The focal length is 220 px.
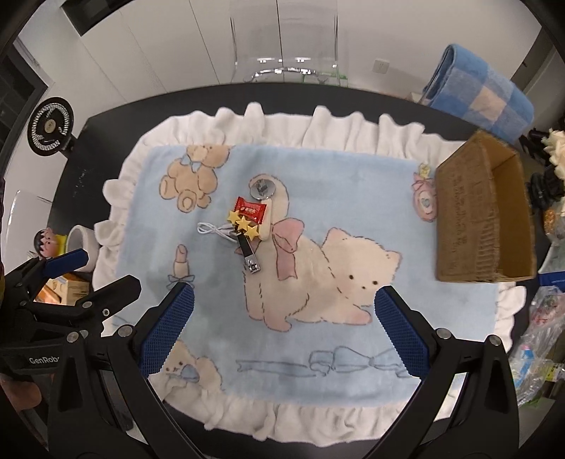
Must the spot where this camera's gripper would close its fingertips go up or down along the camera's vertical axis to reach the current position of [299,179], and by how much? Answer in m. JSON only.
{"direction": "up", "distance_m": 0.103}

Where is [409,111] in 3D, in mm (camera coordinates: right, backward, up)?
(271, -366, 241)

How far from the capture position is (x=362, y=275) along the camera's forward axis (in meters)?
0.287

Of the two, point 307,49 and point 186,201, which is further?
point 307,49

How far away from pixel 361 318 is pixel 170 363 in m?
0.303

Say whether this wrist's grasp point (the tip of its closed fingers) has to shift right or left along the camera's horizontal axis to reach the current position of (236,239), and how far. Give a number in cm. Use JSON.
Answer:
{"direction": "left", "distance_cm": 7.1}

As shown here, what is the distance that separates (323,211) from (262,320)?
179 mm

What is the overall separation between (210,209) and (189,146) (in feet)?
0.442

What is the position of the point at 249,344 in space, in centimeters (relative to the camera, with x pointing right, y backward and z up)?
(-4.9, -27.0, -17.1)

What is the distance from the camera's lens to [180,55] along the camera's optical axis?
0.912 meters

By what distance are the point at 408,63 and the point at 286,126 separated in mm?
1117

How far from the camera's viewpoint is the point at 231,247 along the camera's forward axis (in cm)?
30.9

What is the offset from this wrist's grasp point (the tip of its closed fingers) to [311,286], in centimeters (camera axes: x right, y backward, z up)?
(3.7, -15.9, -5.1)

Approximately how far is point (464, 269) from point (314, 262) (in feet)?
0.703

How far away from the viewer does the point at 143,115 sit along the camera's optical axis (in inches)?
16.40

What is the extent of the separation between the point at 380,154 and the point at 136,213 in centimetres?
44.0

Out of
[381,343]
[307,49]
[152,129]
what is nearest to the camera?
[381,343]

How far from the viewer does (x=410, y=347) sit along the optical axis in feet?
0.226

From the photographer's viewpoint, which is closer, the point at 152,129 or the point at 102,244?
the point at 102,244

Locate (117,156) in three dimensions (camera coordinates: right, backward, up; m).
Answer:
(-0.399, -0.389, 0.160)

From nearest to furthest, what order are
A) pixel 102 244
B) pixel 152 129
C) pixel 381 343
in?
pixel 381 343 < pixel 102 244 < pixel 152 129

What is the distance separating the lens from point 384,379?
0.238 meters

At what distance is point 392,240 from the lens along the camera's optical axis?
297mm

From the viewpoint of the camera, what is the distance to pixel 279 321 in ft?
0.913

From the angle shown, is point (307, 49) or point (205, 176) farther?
point (307, 49)

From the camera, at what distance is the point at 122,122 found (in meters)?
0.422

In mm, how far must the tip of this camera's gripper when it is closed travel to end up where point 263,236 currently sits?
179
